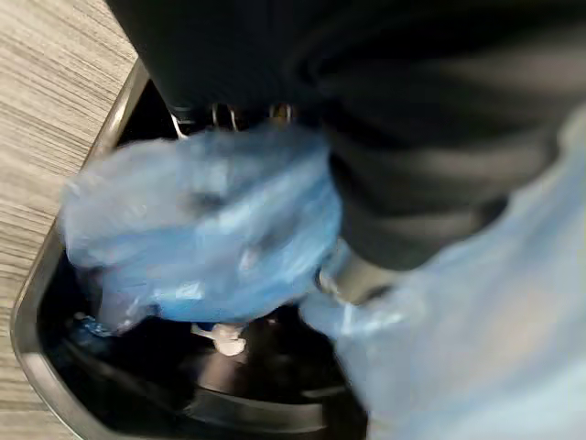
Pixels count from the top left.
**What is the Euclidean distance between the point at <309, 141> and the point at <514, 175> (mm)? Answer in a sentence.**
Measured point to point, the point at <309, 141> and the point at <514, 175> are 55 millimetres apart.

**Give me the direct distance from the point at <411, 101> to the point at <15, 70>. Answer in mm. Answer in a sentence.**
The distance of the point at <411, 101> from the point at <15, 70> is about 587 millimetres.

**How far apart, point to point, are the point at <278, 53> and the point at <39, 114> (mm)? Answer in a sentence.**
The actual distance between the point at <278, 53> and the point at <39, 114> is close to 535 millimetres.

